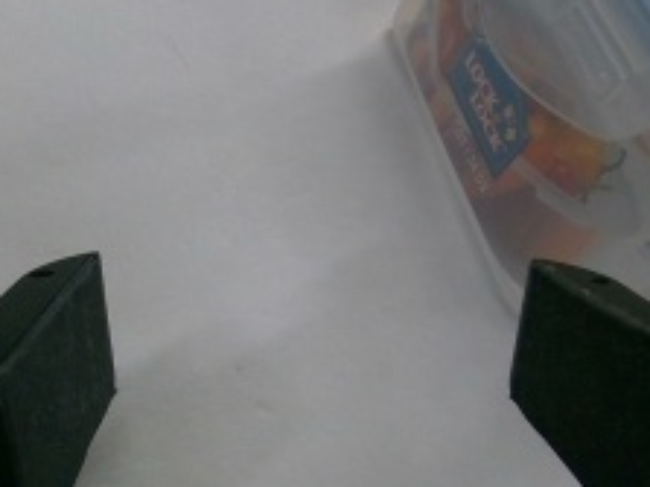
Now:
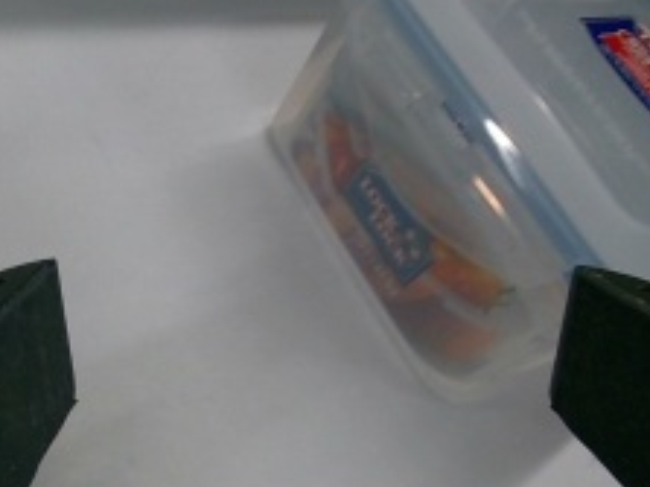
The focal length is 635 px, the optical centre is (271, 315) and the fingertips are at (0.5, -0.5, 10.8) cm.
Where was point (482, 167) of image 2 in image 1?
out of view
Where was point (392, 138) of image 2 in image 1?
out of view
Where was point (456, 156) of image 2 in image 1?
out of view
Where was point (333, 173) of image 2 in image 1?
[441, 55]
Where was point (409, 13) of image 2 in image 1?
out of view
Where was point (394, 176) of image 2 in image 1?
[500, 40]
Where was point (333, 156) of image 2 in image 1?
[443, 34]
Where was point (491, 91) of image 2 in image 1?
out of view
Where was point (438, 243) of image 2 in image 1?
[537, 113]
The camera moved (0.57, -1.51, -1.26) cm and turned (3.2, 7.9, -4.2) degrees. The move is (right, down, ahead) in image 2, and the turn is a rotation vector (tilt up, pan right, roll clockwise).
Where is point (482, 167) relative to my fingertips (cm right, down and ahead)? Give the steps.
Same point in image 1: out of view, so can't triangulate
Estimated depth ≈ 14.7 cm
Right of the camera = (x − centre x) × depth / focal length = (482 − 271) × 14.7 / 635 = 4.9 cm
Down from the camera = (y − centre y) × depth / focal length = (167 − 315) × 14.7 / 635 = -3.4 cm
From the fingertips = (right, down, depth) − fingertips = (4.9, -3.4, 14.7) − (0.5, -0.5, 10.8) = (4.4, -2.9, 3.9) cm
Is that point where the fingertips would close? no
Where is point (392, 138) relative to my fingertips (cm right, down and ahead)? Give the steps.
Same point in image 1: out of view, so can't triangulate
Estimated depth ≈ 16.7 cm
Right of the camera = (x − centre x) × depth / focal length = (392 − 271) × 16.7 / 635 = 3.2 cm
Down from the camera = (y − centre y) × depth / focal length = (138 − 315) × 16.7 / 635 = -4.7 cm
From the fingertips = (right, down, depth) − fingertips = (3.2, -4.7, 16.7) − (0.5, -0.5, 10.8) = (2.7, -4.2, 5.9) cm
Is that point where the fingertips would close? no
